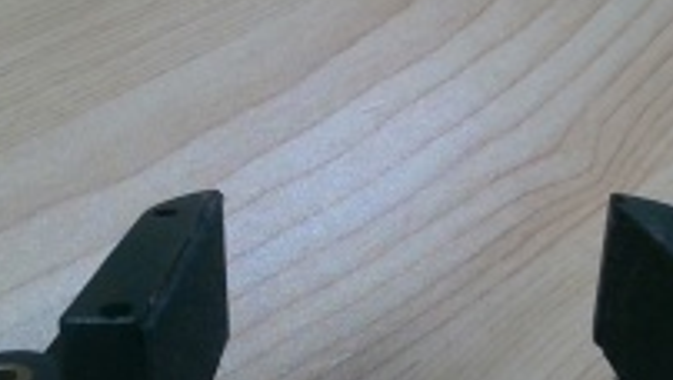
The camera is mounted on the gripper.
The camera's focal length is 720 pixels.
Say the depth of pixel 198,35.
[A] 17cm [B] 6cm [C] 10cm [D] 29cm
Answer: A
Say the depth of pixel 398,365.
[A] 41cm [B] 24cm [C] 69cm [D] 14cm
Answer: D
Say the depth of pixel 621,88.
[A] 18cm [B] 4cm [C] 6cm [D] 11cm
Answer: A
